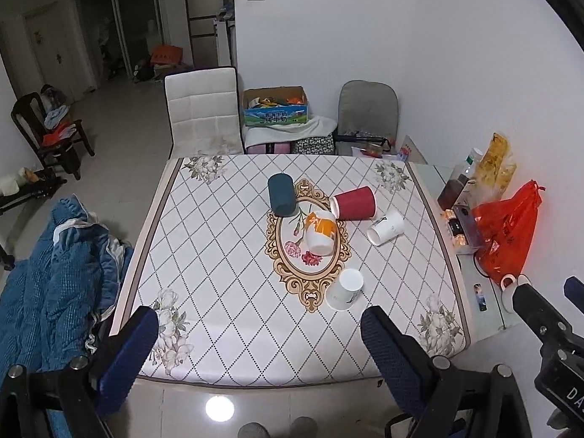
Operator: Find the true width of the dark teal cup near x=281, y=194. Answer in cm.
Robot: The dark teal cup near x=281, y=194: about 7.2 cm.
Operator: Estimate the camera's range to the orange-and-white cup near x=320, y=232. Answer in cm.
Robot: Its depth is about 58.3 cm.
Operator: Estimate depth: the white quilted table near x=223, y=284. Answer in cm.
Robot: It's roughly 57.6 cm from the lens.
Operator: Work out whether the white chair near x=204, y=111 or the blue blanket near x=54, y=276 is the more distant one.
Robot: The white chair is the more distant one.
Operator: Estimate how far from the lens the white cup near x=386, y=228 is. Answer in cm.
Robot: Estimated at 60.0 cm.
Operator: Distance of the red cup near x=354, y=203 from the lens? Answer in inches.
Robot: The red cup near x=354, y=203 sits about 25.0 in away.
